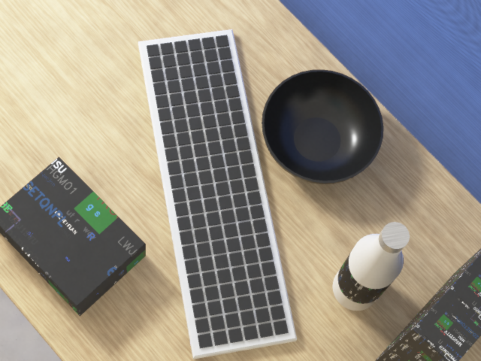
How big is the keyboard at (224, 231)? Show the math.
True span ≈ 43.3 cm
Edge pixels: (190, 35), (245, 350)
Span in the image = √((245 - 190)² + (350 - 35)²) = 320 px
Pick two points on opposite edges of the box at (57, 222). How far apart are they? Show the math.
True span ≈ 16.3 cm
Edge pixels: (23, 187), (115, 283)
Span in the image = √((115 - 23)² + (283 - 187)²) = 133 px
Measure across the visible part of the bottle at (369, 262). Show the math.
True span ≈ 5.7 cm
Edge pixels: (352, 251), (394, 279)
Span in the image = √((394 - 352)² + (279 - 251)²) = 50 px
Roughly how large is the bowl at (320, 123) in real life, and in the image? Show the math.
True span ≈ 15.5 cm
Edge pixels: (289, 77), (355, 175)
Span in the image = √((355 - 289)² + (175 - 77)²) = 118 px
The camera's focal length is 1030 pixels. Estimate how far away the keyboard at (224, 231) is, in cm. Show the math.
Depth = focal length × true span / span in the image = 1030 × 43.3 / 320 = 139.4 cm
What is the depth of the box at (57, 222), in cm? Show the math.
Depth = focal length × true span / span in the image = 1030 × 16.3 / 133 = 126.2 cm
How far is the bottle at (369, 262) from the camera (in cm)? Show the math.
Depth = focal length × true span / span in the image = 1030 × 5.7 / 50 = 117.4 cm
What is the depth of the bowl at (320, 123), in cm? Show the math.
Depth = focal length × true span / span in the image = 1030 × 15.5 / 118 = 135.3 cm
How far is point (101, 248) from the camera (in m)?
1.25
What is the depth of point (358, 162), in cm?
135.0
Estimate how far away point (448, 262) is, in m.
1.34
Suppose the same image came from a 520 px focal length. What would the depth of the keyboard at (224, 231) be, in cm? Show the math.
Depth = focal length × true span / span in the image = 520 × 43.3 / 320 = 70.4 cm
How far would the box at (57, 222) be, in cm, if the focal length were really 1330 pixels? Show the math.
Depth = focal length × true span / span in the image = 1330 × 16.3 / 133 = 163.0 cm
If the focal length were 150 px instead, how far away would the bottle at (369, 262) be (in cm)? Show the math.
Depth = focal length × true span / span in the image = 150 × 5.7 / 50 = 17.1 cm
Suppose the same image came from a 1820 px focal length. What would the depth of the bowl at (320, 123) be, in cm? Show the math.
Depth = focal length × true span / span in the image = 1820 × 15.5 / 118 = 239.1 cm
